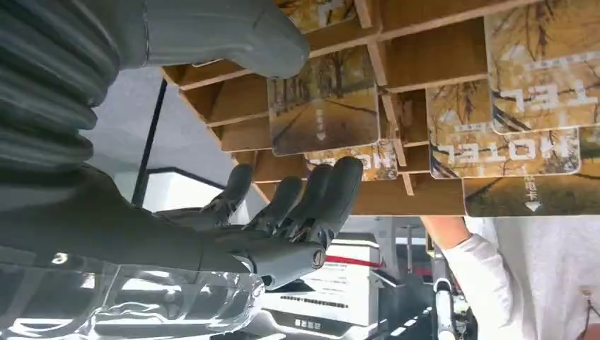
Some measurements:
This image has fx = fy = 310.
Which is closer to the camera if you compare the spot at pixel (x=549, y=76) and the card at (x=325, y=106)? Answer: spot at pixel (x=549, y=76)
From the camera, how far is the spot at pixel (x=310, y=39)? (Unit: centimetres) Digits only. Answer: 12.8
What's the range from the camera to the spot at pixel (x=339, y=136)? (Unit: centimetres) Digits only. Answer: 14.0
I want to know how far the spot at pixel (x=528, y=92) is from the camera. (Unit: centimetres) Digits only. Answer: 10.9
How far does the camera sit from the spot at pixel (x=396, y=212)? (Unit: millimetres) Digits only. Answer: 185
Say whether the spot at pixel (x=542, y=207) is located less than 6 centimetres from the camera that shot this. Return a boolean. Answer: False
